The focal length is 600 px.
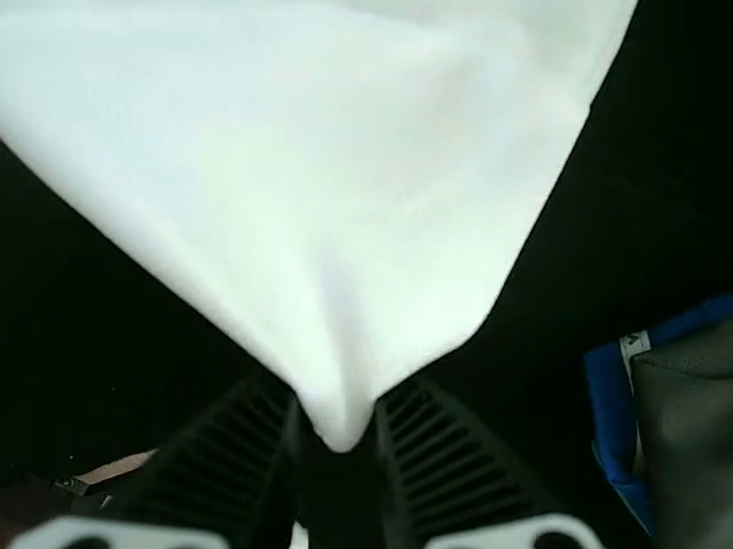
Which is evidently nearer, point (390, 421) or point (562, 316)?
point (390, 421)

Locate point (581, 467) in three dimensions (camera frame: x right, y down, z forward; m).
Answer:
(0.097, 0.087, 0.275)

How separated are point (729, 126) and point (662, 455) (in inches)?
4.49

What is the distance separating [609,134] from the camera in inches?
8.08

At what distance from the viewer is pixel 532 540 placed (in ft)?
0.250

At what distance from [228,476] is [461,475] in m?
0.036

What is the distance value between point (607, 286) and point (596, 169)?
1.86 inches

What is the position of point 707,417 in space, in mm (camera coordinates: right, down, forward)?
(113, 47, 202)

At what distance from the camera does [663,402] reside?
206mm

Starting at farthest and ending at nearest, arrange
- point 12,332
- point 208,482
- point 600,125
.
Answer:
1. point 12,332
2. point 600,125
3. point 208,482

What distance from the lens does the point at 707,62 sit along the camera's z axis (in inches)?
7.61

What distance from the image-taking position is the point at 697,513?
214 millimetres

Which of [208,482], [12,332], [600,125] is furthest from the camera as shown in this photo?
[12,332]

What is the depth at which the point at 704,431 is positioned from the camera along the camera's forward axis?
202 millimetres

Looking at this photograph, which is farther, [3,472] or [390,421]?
[3,472]

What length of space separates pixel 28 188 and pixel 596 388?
0.228m

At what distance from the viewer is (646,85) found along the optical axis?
197mm

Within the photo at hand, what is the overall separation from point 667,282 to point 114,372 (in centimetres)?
22.8

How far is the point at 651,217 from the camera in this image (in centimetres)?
21.8

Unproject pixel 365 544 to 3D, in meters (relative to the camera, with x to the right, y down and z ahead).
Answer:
(0.000, 0.130, 0.293)

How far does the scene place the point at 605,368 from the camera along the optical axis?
234 mm

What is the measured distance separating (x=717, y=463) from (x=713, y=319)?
0.052 metres
